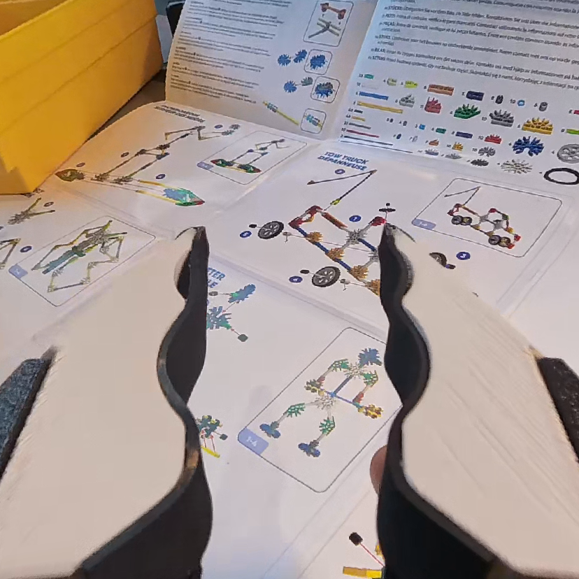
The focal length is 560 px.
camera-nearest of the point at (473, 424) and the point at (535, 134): point at (473, 424)
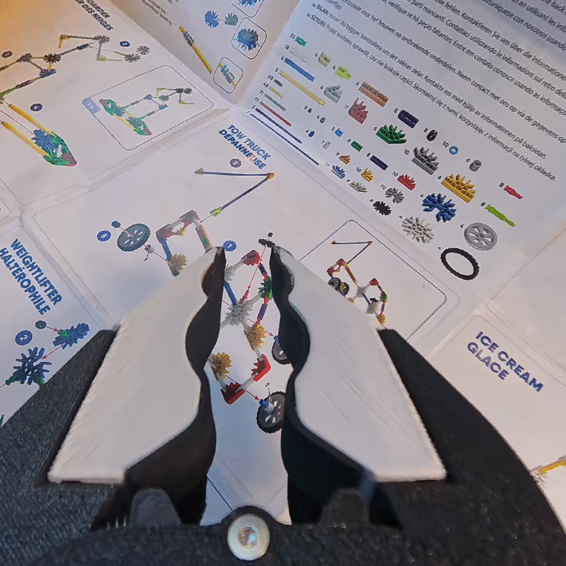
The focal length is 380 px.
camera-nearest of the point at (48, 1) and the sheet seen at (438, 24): sheet seen at (438, 24)
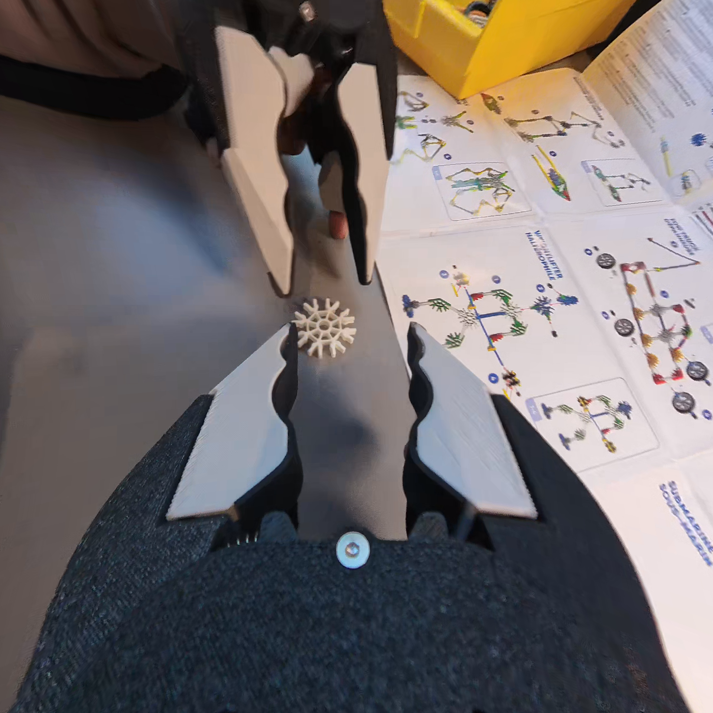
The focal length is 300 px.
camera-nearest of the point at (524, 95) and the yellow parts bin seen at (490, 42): yellow parts bin seen at (490, 42)
